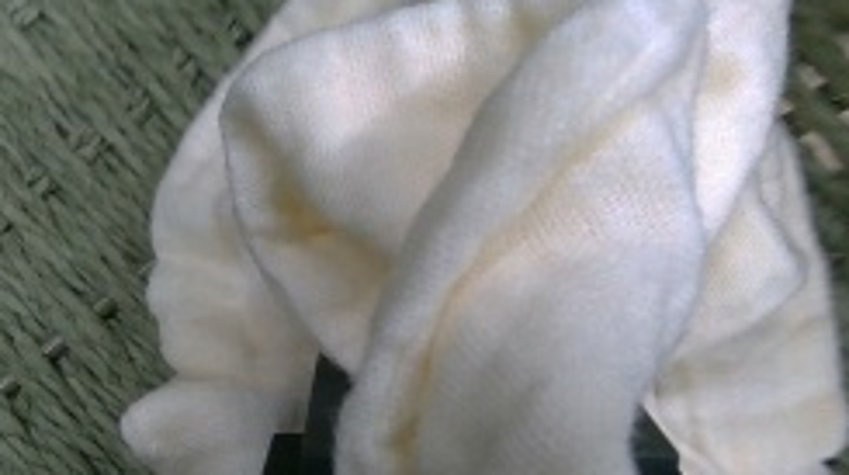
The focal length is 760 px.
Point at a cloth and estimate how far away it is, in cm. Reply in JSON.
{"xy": [483, 202], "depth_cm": 7.3}
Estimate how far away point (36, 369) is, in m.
0.13
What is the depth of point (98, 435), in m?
0.13
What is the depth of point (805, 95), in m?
0.12
